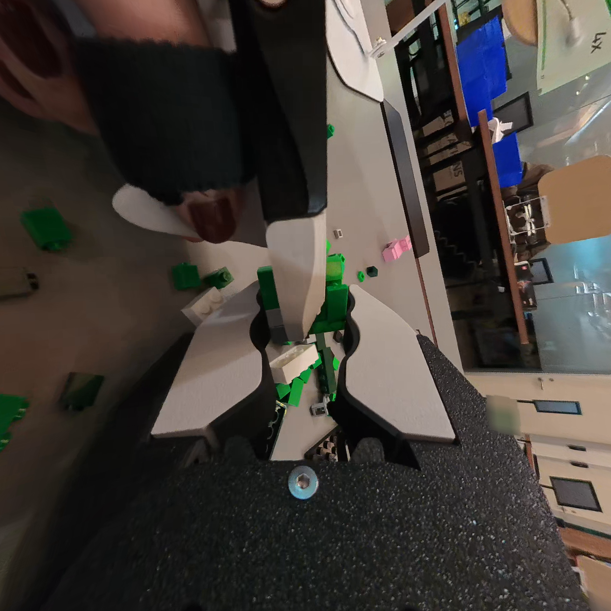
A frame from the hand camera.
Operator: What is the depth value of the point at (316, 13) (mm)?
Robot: 39 millimetres
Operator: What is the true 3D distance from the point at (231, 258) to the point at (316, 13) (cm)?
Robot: 11.3 centimetres
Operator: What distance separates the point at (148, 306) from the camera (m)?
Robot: 0.107 metres
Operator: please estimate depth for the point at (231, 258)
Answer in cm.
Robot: 14.2 centimetres
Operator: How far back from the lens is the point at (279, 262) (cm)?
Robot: 7.1 centimetres
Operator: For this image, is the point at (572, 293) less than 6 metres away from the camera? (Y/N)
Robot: Y
